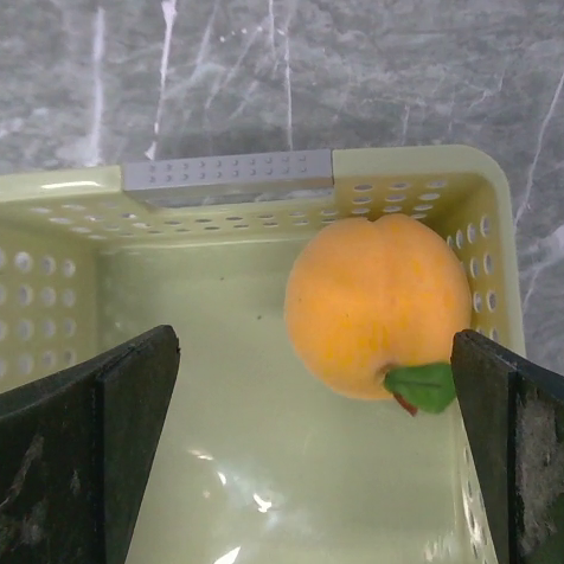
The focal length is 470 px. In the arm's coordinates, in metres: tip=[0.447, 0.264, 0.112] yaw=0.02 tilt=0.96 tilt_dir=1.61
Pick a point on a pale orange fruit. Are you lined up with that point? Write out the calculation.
Pale orange fruit: pixel (377, 302)
Spot straight below the gripper: (326, 331)
Gap right in the picture: about 0.019 m
Gap up in the picture: about 0.011 m
Picture right, in the arm's axes = (cos(yaw), sin(yaw)) = (cos(0.02), sin(0.02)) = (1.000, 0.020)
Picture up, in the arm's axes = (-sin(yaw), cos(yaw)) = (-0.020, 1.000)
Move = gap right * picture right + gap up * picture up = 0.019 * (1.000, 0.020) + 0.011 * (-0.020, 1.000) = (0.019, 0.011) m
Goal = tip + move = (0.447, 0.264) + (0.019, 0.011) = (0.466, 0.275) m
Length of the move = sqrt(0.019^2 + 0.011^2) = 0.022 m
Lined up (within 0.02 m)? 0.022 >= 0.02, so no
